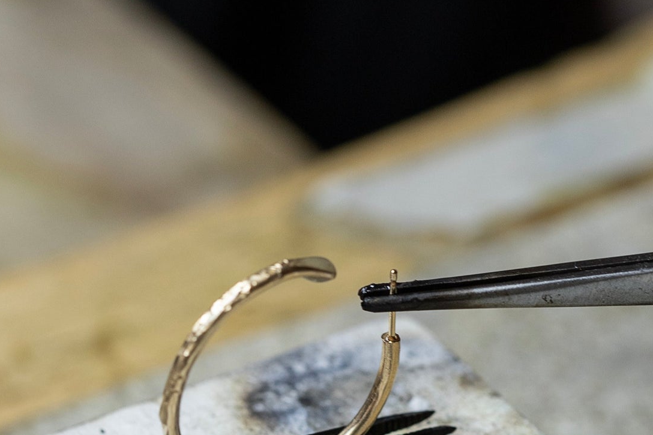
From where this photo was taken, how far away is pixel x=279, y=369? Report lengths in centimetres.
19.8 centimetres or so.

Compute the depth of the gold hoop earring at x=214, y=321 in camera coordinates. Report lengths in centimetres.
I'd say 16.3 centimetres.

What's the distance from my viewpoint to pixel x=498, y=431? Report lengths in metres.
Maybe 0.186 metres.

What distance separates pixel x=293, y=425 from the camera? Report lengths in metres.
0.189 metres, roughly.

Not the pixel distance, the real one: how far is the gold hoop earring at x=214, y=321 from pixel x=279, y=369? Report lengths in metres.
Roughly 0.036 metres.

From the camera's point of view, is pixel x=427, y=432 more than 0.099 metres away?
Yes

